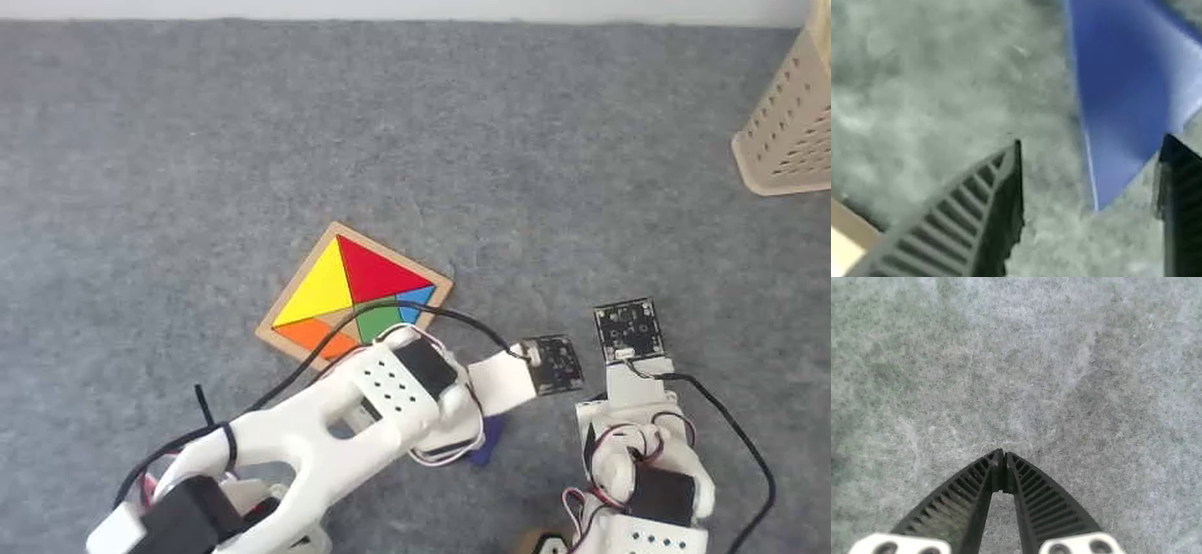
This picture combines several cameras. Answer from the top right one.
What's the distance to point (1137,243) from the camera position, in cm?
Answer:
About 14.6 centimeters.
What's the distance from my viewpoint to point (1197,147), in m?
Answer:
Somewhere near 0.132 meters.
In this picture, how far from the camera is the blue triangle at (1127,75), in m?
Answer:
The blue triangle at (1127,75) sits about 0.117 meters away.
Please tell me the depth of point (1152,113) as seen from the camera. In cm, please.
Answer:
Close to 12.0 centimeters.
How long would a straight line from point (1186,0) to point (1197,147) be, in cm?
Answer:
approx 3.6 centimeters
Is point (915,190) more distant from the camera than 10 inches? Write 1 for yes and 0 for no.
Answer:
0
